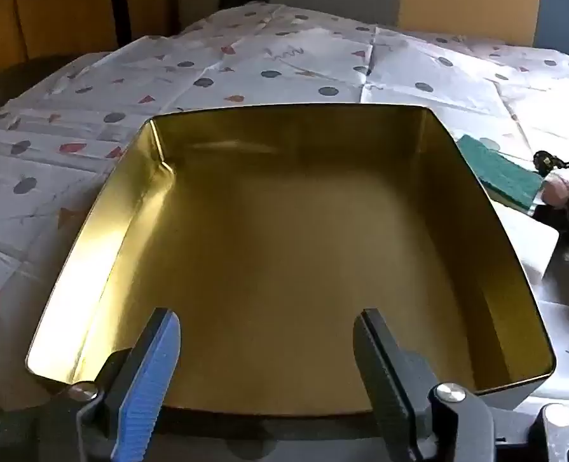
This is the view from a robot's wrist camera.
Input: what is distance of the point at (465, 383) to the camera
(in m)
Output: 0.217 meters
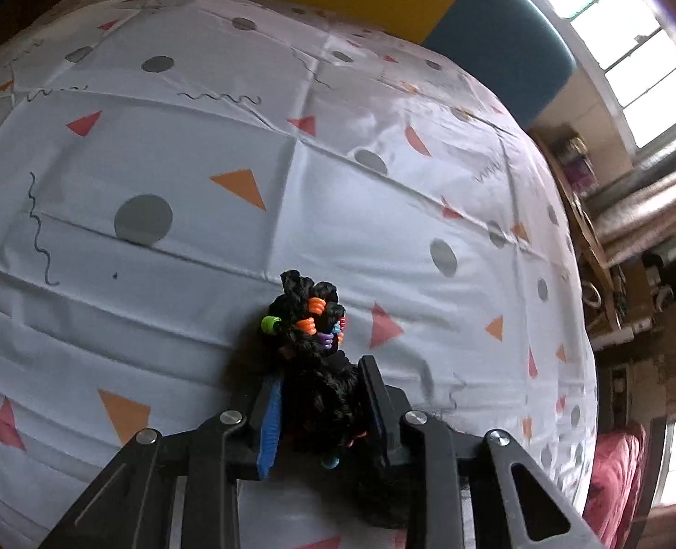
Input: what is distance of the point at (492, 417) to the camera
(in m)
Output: 0.181 meters
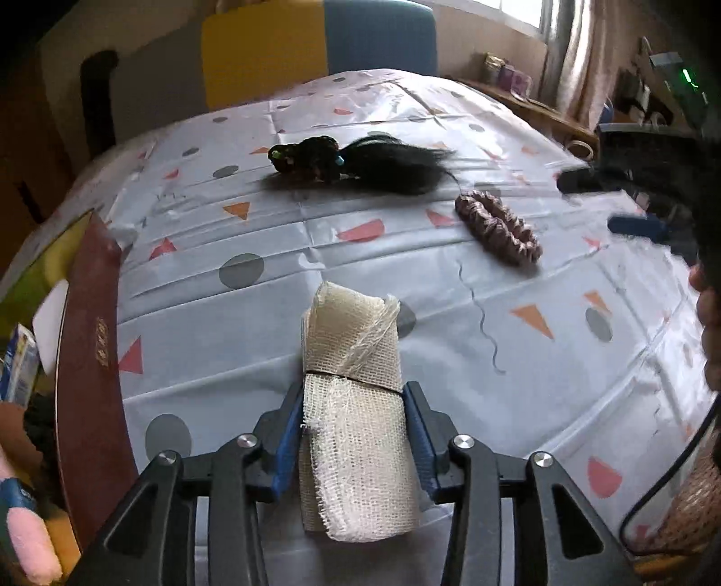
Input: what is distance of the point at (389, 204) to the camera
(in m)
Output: 0.216 meters
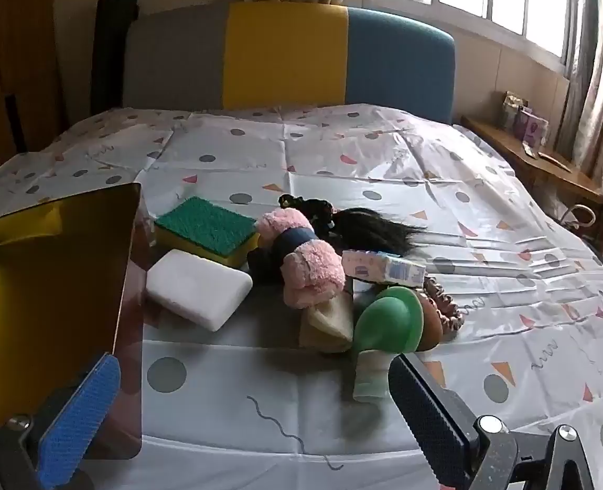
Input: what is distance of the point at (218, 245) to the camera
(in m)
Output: 0.302 meters
